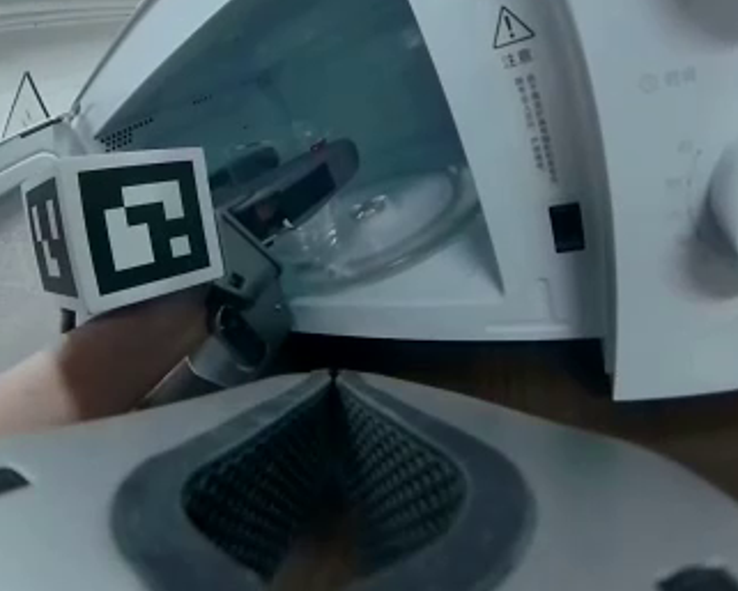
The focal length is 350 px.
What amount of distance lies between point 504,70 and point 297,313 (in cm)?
21.0

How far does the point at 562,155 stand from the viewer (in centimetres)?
11.2

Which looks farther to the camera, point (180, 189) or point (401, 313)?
point (401, 313)

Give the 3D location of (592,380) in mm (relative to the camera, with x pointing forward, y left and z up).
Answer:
(168, -113, -47)

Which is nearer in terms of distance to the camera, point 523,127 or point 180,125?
point 523,127

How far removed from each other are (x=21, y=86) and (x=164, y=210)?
2.184 metres

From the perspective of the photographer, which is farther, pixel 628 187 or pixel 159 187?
pixel 159 187

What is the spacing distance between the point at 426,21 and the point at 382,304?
6.24 inches

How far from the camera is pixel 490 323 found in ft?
0.610

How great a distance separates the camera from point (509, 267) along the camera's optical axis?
15.9 centimetres

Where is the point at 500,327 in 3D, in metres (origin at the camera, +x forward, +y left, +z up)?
(0.184, -0.069, -0.018)

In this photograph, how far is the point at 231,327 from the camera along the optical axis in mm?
206

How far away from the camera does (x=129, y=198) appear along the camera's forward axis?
121 millimetres

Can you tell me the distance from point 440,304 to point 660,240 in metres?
0.119

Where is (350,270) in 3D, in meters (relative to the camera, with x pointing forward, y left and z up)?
(0.258, 0.013, 0.018)

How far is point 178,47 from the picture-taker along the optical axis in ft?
0.445

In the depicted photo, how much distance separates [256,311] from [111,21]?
189.93 inches

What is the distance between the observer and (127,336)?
0.533 feet

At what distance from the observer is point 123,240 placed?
0.404ft

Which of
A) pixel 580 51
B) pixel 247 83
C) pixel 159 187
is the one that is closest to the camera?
pixel 580 51

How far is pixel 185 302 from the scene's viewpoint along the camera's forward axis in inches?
7.19

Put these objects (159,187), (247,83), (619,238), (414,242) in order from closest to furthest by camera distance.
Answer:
(619,238)
(159,187)
(414,242)
(247,83)

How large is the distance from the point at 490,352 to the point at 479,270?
5.1 centimetres
